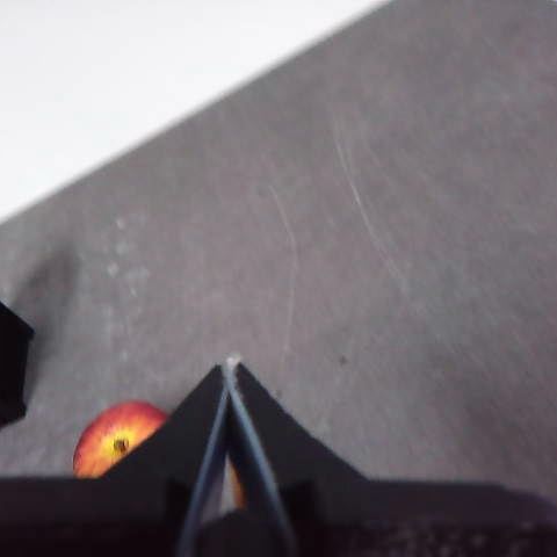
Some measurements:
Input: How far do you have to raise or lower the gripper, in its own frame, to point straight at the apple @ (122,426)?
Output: 14.6 cm down
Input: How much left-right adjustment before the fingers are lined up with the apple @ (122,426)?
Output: 7.1 cm to the left
